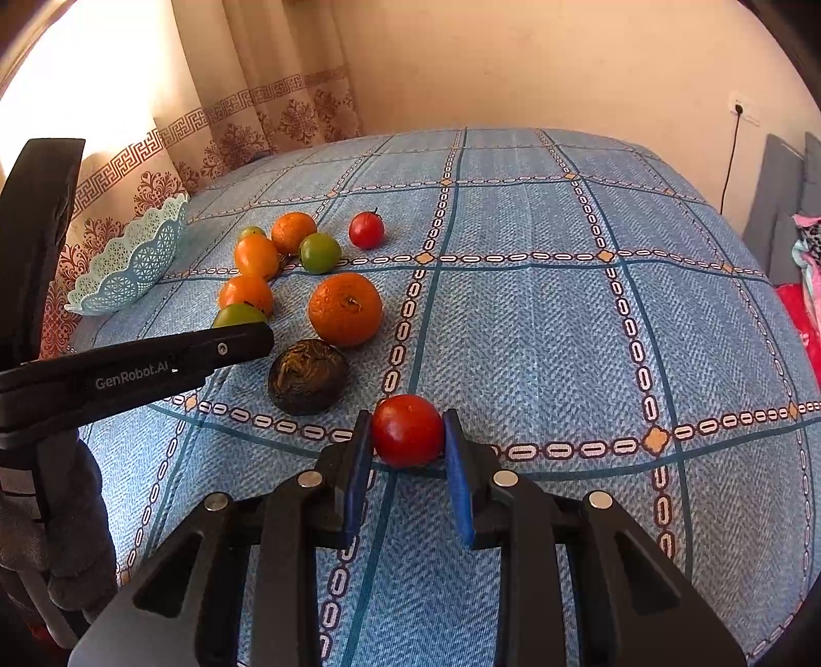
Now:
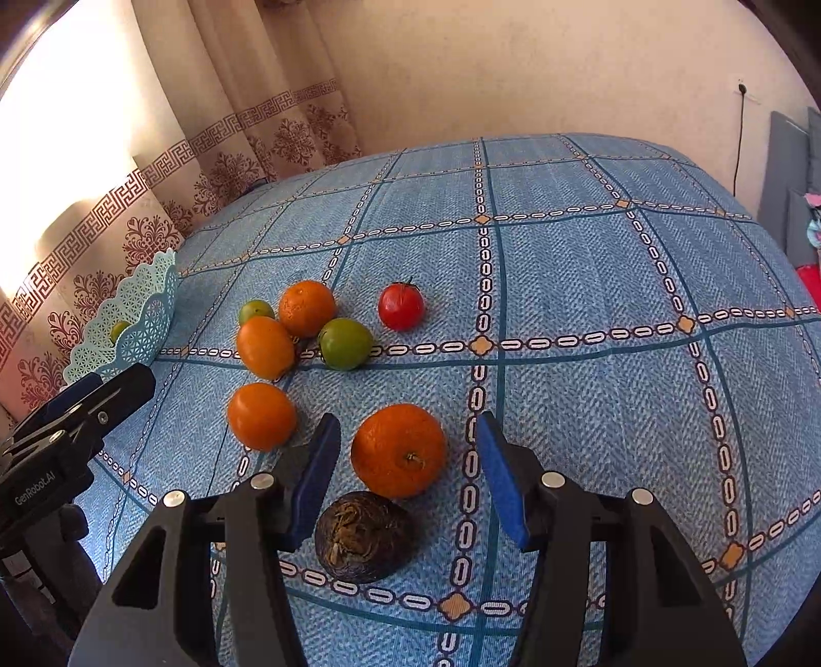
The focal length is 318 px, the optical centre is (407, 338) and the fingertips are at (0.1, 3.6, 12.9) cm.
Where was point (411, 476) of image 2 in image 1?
[350, 316]
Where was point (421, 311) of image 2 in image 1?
[381, 234]
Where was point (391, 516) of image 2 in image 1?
[331, 352]
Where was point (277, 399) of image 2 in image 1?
[260, 283]
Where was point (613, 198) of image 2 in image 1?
[563, 172]
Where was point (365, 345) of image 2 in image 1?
[334, 255]
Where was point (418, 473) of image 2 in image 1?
[356, 316]
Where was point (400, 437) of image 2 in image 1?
[345, 286]
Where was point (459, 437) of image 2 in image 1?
[395, 313]
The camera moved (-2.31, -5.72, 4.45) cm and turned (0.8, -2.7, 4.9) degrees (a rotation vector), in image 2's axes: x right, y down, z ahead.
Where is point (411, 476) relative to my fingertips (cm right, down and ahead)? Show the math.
In image 1: (350, 316)
Lens distortion: small
Corrected for the turn = (350, 316) rotated by (-0.8, 2.7, -4.9) degrees = (364, 325)
Parallax in y = 325 - 476 = -151 px
Pixels from centre = 325 - 338 = -13 px
Depth = (focal length × move down - pixels from centre × move ahead) / parallax = (318 × (-5.72) - (-13) × 4.45) / (-151) = (-1818.96 - (-57.85)) / (-151) = -1761.11 / (-151) = 11.7 cm
Right of the camera ≈ 0.2 cm
Down from the camera ≈ 5.4 cm
Offset = (right, down, depth) - fingertips = (0.2, 5.4, 11.7) - (0.1, 3.6, 12.9) = (0.1, 1.8, -1.2) cm
Between the fingers? maybe
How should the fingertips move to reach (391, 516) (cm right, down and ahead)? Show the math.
In image 1: (331, 352)
Lens distortion: too large to triangulate
Estimated depth ≈ 11.0 cm
Right of the camera ≈ -0.6 cm
Down from the camera ≈ 6.9 cm
Offset = (right, down, depth) - fingertips = (-0.6, 6.9, 11.0) - (0.1, 3.6, 12.9) = (-0.7, 3.3, -1.9) cm
Between the fingers? no
